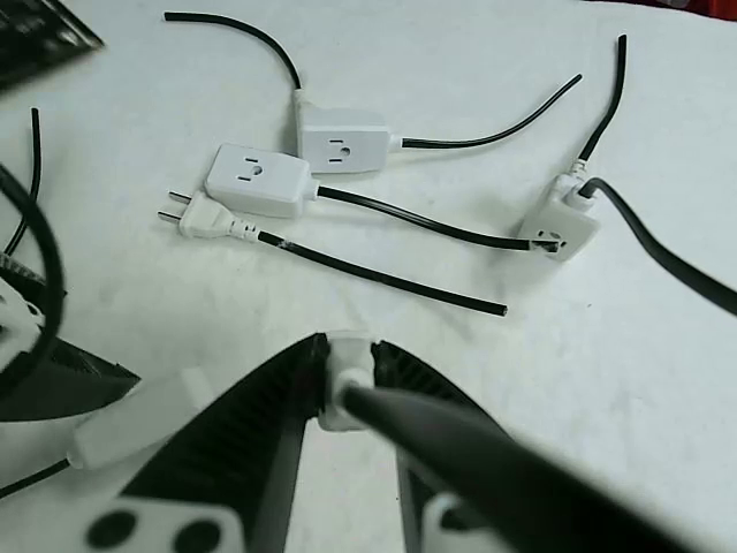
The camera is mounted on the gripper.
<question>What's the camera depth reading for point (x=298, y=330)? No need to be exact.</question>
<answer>253 millimetres.</answer>
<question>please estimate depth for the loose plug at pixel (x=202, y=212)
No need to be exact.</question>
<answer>263 millimetres.</answer>
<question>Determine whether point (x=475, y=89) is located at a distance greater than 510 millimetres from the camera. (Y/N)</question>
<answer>N.</answer>
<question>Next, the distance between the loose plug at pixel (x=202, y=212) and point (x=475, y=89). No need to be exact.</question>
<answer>187 millimetres.</answer>
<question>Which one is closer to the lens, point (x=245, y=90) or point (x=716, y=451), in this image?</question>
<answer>Point (x=716, y=451).</answer>
